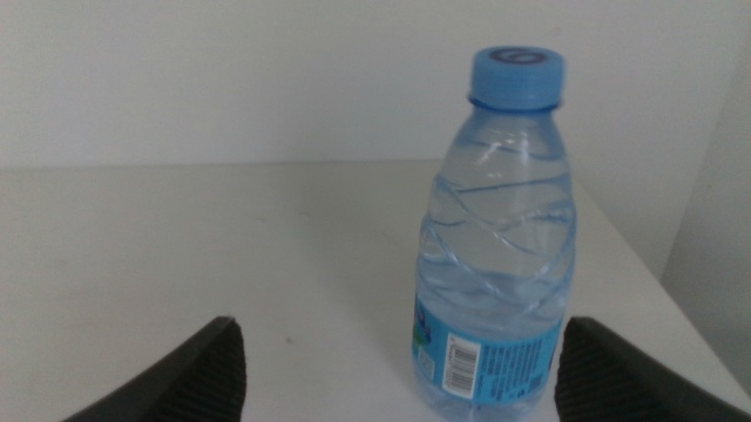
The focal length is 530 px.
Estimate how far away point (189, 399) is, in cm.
8.9
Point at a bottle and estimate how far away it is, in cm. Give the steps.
Position in the image: (499, 222)
Endpoints: (421, 229), (574, 238)
Span in pixels = sqrt((574 - 421)**2 + (238 - 229)**2) = 153 px
Physical span ~ 6.1 cm
Depth = focal length * physical span / span in pixels = 530 * 6.1 / 153 = 21.1 cm
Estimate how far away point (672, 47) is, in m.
0.446
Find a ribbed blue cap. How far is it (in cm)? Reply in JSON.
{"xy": [518, 72], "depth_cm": 17.4}
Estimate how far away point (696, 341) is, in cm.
29.7
